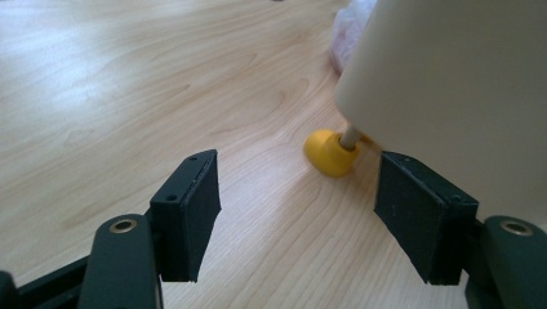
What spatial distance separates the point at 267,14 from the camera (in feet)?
1.278

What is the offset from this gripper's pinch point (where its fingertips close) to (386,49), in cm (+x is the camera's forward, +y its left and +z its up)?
(2.8, -4.8, 6.1)

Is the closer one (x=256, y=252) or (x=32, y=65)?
(x=256, y=252)

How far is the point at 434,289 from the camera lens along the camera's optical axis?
0.661 feet

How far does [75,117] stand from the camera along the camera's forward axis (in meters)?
0.209

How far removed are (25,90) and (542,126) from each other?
0.318m

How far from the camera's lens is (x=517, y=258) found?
55 millimetres

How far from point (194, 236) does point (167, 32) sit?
0.292m

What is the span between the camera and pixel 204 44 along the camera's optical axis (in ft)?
1.009

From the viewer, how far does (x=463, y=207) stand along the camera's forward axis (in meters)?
0.067

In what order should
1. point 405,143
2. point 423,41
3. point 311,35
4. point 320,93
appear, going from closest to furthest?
point 423,41 → point 405,143 → point 320,93 → point 311,35

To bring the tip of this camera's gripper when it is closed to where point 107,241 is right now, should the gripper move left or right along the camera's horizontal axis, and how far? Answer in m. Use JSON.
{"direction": "left", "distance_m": 0.047}

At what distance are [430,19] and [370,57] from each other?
0.034m

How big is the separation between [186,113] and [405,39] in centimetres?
17.6

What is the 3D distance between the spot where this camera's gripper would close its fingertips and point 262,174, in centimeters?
11.1

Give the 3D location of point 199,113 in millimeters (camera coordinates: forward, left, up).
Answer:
(244, 65, 36)

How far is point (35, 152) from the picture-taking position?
18.5cm

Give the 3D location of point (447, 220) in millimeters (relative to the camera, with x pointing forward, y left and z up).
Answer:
(68, -43, -16)

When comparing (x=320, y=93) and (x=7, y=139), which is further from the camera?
(x=320, y=93)

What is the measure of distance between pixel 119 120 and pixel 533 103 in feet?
0.820

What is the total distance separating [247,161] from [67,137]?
130 millimetres

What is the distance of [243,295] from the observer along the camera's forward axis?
167 millimetres

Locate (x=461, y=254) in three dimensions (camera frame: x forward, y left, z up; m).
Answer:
(0.070, -0.048, -0.025)

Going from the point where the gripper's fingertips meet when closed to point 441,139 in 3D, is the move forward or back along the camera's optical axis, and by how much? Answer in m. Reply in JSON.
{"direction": "forward", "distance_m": 0.031}

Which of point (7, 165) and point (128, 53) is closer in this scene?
point (7, 165)

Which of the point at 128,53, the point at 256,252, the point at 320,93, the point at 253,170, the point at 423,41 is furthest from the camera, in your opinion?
the point at 320,93

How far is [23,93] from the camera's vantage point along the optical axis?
0.211 m
